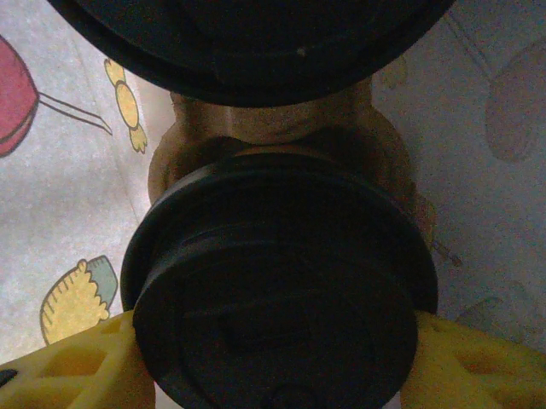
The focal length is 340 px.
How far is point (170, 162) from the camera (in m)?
0.10
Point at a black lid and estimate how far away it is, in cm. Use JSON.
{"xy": [275, 276], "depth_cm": 7.1}
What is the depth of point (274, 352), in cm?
8.0
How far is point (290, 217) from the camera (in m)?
0.07
